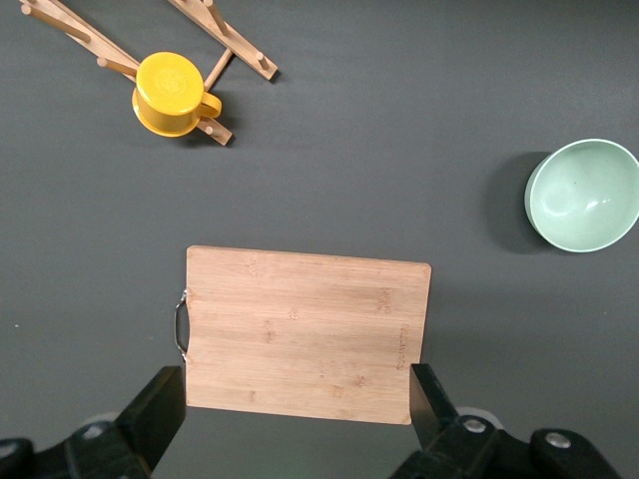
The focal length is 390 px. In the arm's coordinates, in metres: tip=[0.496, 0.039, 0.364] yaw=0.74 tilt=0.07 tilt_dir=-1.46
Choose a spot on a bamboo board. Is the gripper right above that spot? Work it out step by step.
Bamboo board: pixel (301, 334)
Going straight down, the gripper lands at: (326, 250)
Error right in the picture ~ -0.037 m
Error up in the picture ~ -0.118 m
Picture right, in the arm's axes = (cos(yaw), sin(yaw)) = (cos(0.74), sin(0.74)) = (0.738, 0.674)
Picture up, in the arm's axes = (-sin(yaw), cos(yaw)) = (-0.674, 0.738)
Move = error right * picture right + error up * picture up = -0.037 * (0.738, 0.674) + (-0.118) * (-0.674, 0.738) = (0.052, -0.112) m
Goal = tip + move = (0.496, 0.039) + (0.052, -0.112) = (0.548, -0.073) m
Distance to move = sqrt(0.052**2 + (-0.112)**2) = 0.123 m
Lined up (within 0.02 m)? 0.123 >= 0.02, so no
